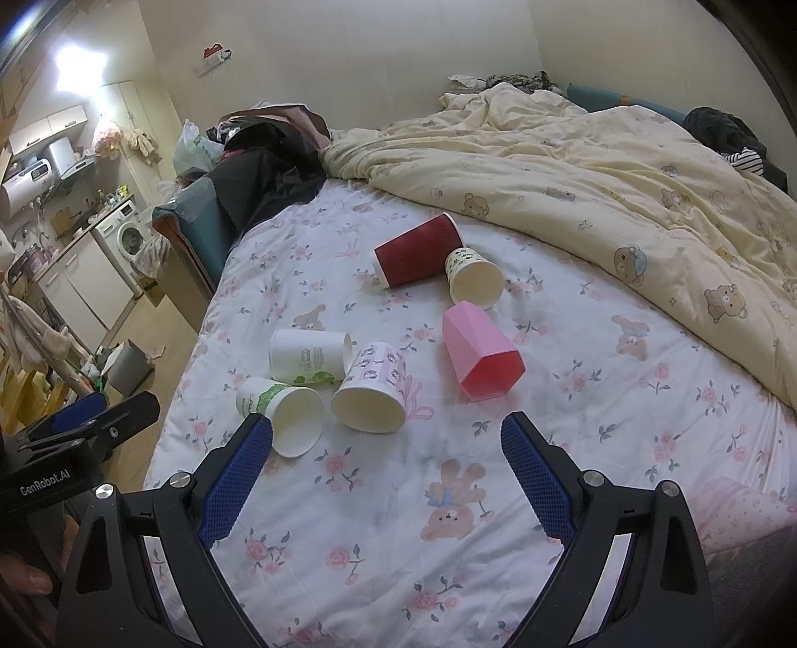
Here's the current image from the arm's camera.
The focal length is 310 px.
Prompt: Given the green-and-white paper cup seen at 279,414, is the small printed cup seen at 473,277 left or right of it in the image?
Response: Right.

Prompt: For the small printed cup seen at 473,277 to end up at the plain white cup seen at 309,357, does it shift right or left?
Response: Left.

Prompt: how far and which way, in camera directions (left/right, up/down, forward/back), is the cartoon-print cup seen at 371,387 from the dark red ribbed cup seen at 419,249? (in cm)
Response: 5.8 centimeters to the left, 16.0 centimeters down, 15.7 centimeters back.

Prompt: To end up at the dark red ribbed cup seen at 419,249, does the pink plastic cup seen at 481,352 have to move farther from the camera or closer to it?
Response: Farther.

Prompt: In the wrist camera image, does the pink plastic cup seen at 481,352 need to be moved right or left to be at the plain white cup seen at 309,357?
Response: Left.

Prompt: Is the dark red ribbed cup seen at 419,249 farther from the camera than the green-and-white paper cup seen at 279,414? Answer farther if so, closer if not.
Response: Farther.

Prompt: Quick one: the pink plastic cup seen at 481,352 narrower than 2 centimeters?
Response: No.

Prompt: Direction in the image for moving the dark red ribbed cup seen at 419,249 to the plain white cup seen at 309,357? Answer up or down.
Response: Down.

